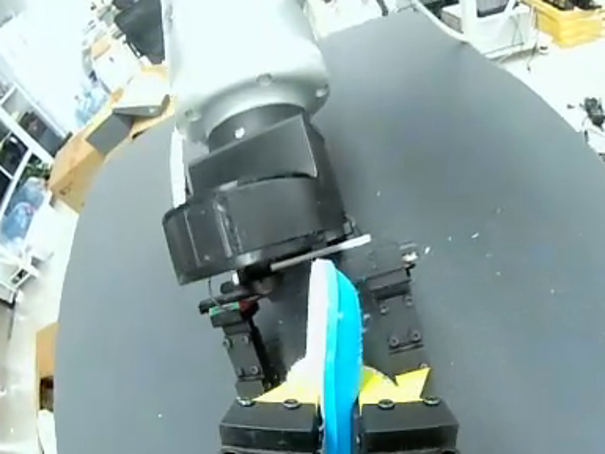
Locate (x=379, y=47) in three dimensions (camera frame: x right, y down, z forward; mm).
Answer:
(101, -255, 412)

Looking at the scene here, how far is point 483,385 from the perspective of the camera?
17.0cm

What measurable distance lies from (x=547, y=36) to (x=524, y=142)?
1953mm

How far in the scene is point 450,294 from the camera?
21.0 cm

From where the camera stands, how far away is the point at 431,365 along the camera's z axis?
19.1 cm

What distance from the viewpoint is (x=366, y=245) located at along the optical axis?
161mm

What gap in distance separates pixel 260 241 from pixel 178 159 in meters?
0.14

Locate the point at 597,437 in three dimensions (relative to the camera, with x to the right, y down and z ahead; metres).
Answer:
(0.184, 0.133, 0.113)

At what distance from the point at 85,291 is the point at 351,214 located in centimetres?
37.9

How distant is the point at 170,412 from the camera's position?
0.24 m

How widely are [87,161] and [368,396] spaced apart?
160.7cm

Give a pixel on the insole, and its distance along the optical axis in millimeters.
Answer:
(330, 322), 93 millimeters

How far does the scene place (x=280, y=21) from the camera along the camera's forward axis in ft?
0.50

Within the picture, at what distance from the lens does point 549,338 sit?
165 millimetres

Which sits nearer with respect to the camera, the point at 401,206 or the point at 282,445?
the point at 282,445

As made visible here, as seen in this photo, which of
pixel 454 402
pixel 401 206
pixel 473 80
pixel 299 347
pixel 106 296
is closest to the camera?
pixel 454 402

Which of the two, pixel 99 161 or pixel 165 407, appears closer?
pixel 165 407

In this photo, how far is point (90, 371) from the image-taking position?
31.1 cm
